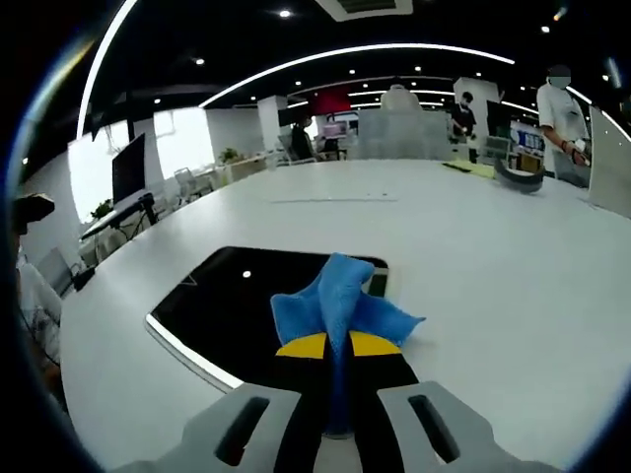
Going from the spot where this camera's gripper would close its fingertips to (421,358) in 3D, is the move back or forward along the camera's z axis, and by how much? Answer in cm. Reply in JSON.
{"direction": "back", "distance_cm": 1.9}

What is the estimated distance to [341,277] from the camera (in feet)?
0.452

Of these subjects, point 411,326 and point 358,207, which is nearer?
point 411,326

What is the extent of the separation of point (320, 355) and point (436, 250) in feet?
0.599

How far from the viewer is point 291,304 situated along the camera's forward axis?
0.453 feet

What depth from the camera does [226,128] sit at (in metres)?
4.685

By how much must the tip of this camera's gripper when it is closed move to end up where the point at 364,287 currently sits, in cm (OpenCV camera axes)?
(1.8, -1.8, 4.3)

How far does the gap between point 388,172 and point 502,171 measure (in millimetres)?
351

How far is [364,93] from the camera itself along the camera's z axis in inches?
211.75

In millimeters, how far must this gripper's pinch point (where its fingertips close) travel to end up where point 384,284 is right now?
57

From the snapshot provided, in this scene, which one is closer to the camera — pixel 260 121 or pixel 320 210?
pixel 320 210

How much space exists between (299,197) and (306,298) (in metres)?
0.344

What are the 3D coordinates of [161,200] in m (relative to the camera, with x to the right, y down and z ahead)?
(-3.468, -0.865, 3.190)

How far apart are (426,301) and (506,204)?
1.111ft

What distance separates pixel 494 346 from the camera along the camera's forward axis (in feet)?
0.317

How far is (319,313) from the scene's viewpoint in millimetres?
129

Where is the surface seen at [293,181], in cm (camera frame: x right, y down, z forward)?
(-11.6, -19.5, 64.2)

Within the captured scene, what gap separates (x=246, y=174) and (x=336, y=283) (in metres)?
4.007

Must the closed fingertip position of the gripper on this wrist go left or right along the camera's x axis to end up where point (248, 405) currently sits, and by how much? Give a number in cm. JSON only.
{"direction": "left", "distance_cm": 3.7}

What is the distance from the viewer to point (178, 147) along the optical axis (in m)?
3.569

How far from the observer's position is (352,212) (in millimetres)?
338

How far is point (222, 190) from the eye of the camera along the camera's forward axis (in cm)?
77.7

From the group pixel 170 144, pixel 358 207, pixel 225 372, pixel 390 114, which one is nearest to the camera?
pixel 225 372

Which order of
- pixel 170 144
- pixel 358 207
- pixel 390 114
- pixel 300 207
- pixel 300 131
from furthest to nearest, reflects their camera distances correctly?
pixel 170 144, pixel 300 131, pixel 390 114, pixel 300 207, pixel 358 207

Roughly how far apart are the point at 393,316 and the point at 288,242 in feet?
0.602

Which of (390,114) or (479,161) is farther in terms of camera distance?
(479,161)

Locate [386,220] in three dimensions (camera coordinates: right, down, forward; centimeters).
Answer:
(8.4, -3.2, 29.4)
